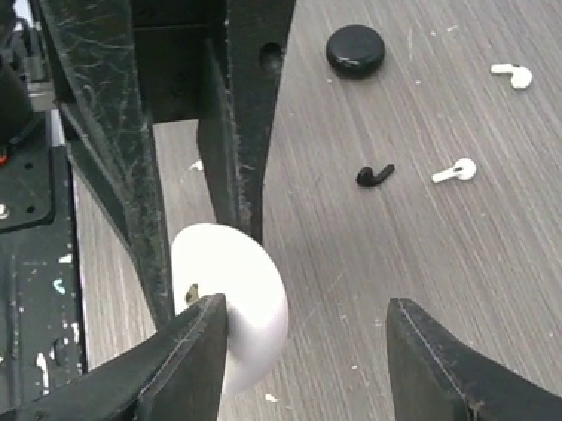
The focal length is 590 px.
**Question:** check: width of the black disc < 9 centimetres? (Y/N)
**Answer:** Y

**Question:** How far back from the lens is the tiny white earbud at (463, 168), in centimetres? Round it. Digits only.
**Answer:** 43

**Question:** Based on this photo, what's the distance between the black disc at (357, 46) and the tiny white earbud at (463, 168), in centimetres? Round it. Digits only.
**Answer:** 13

